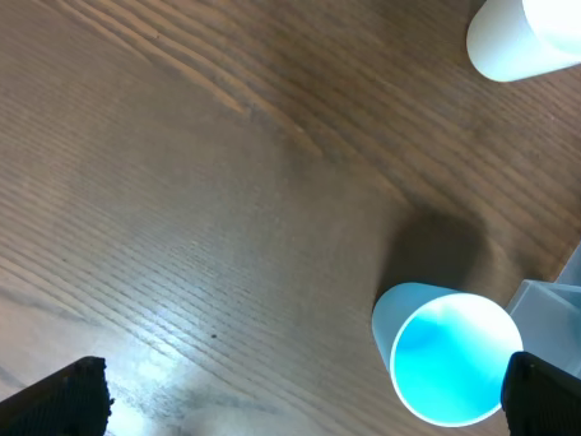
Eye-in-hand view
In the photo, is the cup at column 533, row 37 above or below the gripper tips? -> Above.
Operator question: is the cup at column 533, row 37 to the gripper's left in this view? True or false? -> False.
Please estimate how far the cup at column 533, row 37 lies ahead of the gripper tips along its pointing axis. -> 176 millimeters.
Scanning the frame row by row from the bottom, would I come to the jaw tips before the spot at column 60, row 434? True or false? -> False.
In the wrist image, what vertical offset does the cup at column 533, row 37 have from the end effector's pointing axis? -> 68 millimeters up.
